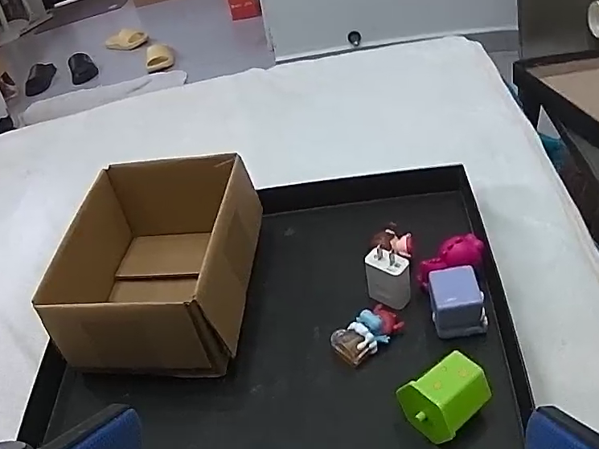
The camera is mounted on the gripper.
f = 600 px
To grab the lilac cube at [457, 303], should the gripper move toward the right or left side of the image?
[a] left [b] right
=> b
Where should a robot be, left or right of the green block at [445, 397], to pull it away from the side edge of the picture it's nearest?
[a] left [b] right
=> a
